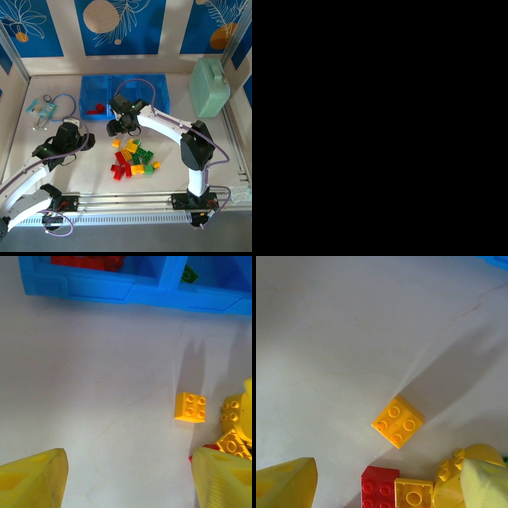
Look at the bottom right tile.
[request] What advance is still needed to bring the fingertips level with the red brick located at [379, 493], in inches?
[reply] The axial distance from the jaws to the red brick located at [379, 493] is 2.4 in.
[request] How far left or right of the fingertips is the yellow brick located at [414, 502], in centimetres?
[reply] Relative to the jaws, the side-to-side position of the yellow brick located at [414, 502] is 2.1 cm right.
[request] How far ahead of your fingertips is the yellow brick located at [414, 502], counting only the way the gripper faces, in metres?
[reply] To be level with the yellow brick located at [414, 502], the gripper must still advance 0.054 m.
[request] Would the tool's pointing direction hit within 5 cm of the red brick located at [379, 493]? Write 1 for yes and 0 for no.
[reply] 0
